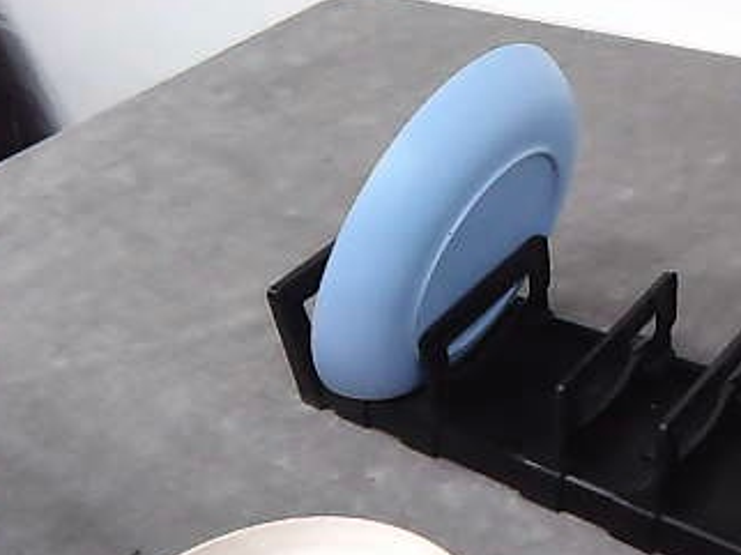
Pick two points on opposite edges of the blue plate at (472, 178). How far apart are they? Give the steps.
Actual span: about 18.4 cm
Edges: (315, 366), (563, 78)
Span in the image = sqrt((563 - 315)^2 + (366 - 78)^2) = 380 px
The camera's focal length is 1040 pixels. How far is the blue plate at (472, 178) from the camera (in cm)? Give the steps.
Depth = focal length * actual span / span in the image = 1040 * 18.4 / 380 = 50.4 cm
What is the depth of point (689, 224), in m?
0.692
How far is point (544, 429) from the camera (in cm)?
54.1
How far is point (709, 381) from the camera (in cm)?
48.0
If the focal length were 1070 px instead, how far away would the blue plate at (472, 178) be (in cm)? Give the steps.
Depth = focal length * actual span / span in the image = 1070 * 18.4 / 380 = 51.8 cm
